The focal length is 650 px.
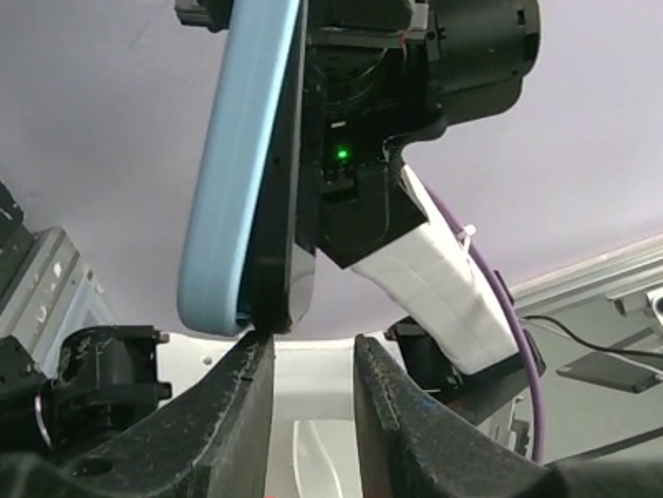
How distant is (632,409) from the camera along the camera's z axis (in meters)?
2.878

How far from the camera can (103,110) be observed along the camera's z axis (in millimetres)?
650

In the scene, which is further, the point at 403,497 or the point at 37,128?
the point at 37,128

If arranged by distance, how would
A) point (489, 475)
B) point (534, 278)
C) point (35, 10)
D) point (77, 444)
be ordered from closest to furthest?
point (489, 475) < point (77, 444) < point (35, 10) < point (534, 278)

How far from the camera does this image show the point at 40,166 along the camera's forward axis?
669 mm

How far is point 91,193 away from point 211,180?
24.50 inches

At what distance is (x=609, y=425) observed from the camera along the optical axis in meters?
2.835

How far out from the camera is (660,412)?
2.833 meters

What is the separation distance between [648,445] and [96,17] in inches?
111.89

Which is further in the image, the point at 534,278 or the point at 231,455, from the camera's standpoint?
the point at 534,278

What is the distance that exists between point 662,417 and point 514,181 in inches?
99.93

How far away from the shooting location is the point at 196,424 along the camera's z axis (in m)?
0.090

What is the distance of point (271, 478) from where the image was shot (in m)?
1.100

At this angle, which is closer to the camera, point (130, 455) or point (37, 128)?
point (130, 455)

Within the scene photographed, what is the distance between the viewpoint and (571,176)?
0.746 meters

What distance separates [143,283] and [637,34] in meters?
0.600

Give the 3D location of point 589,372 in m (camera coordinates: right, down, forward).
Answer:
(0.308, 0.148, 0.775)

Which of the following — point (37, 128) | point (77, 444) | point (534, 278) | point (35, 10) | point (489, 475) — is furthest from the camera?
point (534, 278)

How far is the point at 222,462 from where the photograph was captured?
0.258ft

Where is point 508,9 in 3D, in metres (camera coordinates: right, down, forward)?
(0.077, -0.105, 0.289)

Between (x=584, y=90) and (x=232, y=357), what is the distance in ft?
2.168

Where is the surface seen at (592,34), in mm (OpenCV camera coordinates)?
(262, -215, 659)

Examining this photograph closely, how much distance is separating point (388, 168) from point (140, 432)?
259mm
